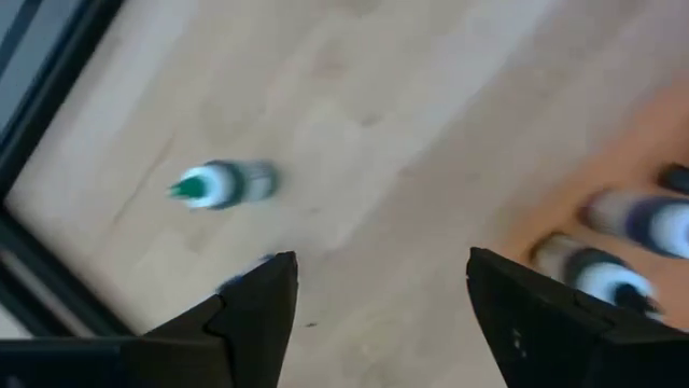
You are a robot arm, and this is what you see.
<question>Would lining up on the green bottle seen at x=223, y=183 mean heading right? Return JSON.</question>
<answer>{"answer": false}</answer>
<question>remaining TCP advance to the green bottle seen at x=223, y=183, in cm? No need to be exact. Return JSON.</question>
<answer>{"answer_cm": 12}</answer>
